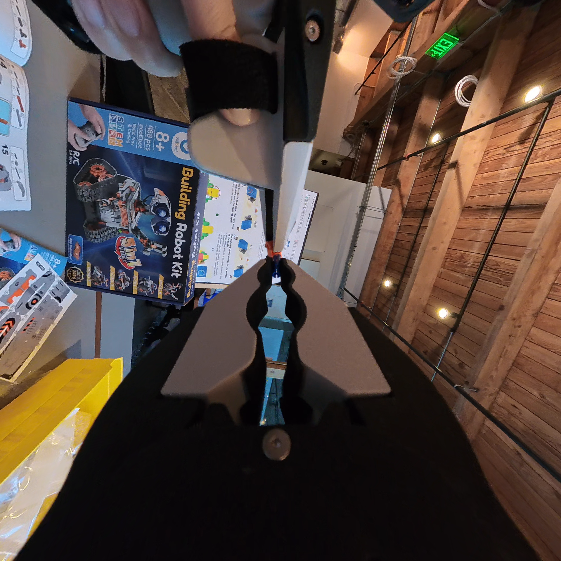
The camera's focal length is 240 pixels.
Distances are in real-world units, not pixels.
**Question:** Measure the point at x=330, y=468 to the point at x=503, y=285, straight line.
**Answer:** approx. 3135 millimetres

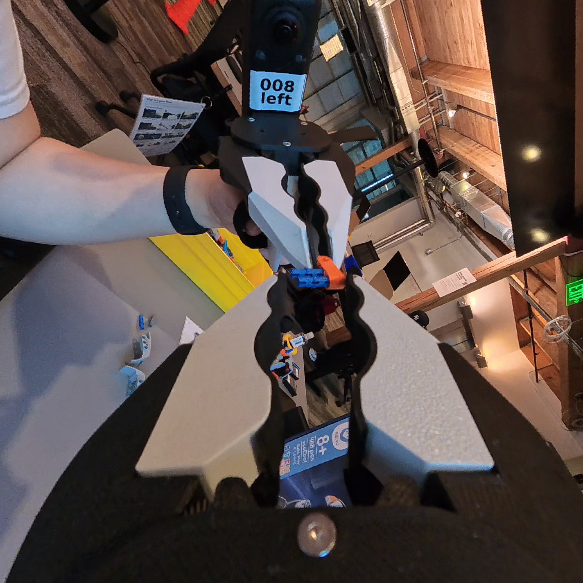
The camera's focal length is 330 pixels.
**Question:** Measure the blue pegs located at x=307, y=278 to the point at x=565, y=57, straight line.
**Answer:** approx. 3464 millimetres

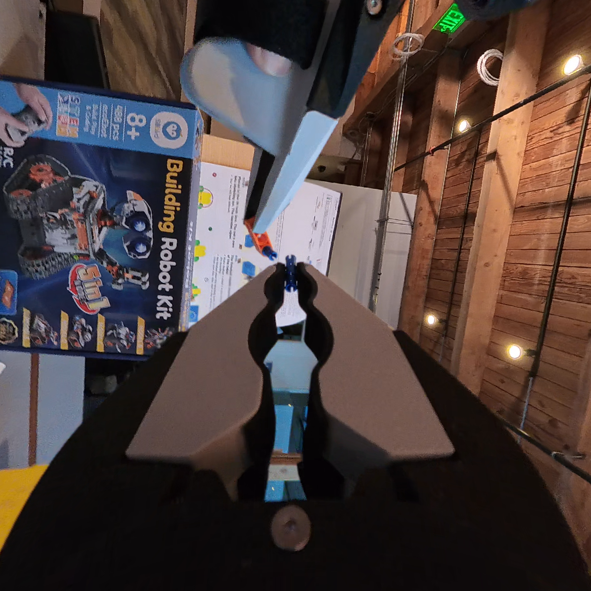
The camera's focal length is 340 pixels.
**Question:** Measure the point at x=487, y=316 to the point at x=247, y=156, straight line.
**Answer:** approx. 3361 millimetres

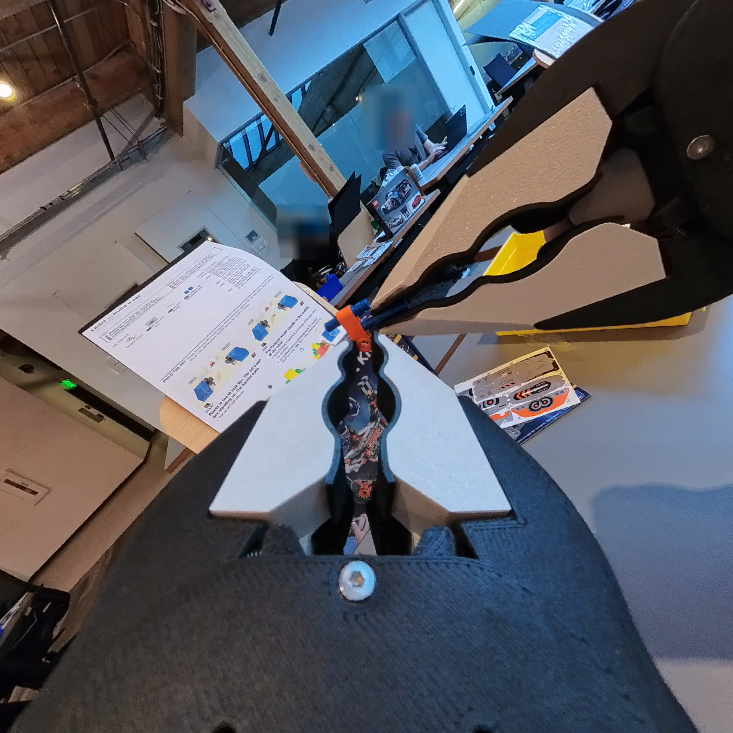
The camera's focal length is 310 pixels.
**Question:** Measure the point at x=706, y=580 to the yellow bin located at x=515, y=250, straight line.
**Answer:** approx. 569 millimetres

